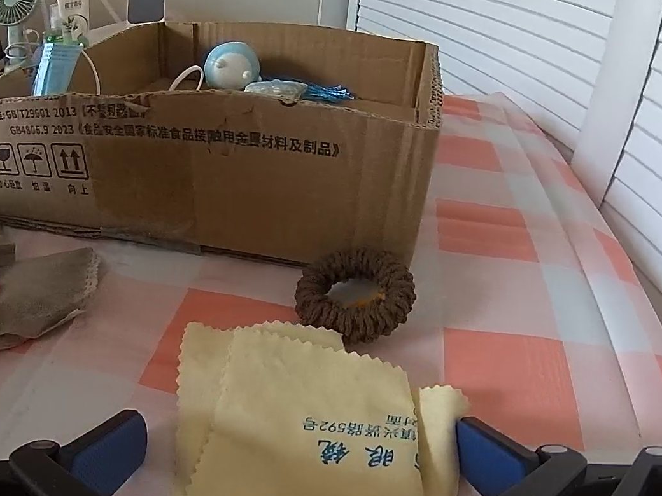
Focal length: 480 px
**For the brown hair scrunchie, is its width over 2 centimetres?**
Yes

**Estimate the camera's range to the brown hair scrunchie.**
17.8 centimetres or so.

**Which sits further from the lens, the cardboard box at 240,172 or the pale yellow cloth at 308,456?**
That would be the cardboard box.

